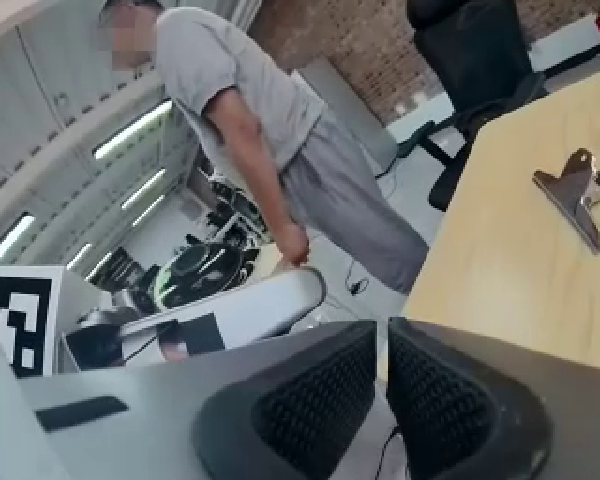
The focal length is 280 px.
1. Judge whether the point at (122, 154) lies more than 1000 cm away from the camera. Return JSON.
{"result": false}
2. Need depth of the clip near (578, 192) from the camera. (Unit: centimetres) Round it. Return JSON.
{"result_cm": 22}
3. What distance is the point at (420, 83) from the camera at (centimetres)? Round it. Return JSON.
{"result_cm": 245}
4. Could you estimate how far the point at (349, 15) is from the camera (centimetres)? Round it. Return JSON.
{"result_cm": 234}
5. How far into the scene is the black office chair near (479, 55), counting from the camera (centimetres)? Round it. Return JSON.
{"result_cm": 78}
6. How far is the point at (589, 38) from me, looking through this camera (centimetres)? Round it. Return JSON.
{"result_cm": 108}
